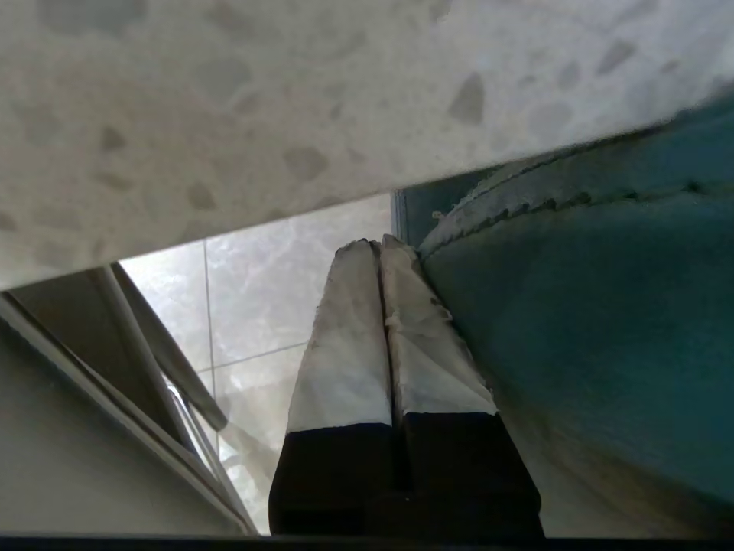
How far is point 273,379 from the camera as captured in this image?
0.963 m

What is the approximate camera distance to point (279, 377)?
3.154 ft

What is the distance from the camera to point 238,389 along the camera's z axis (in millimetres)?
954

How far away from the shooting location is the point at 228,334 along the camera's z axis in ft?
3.267
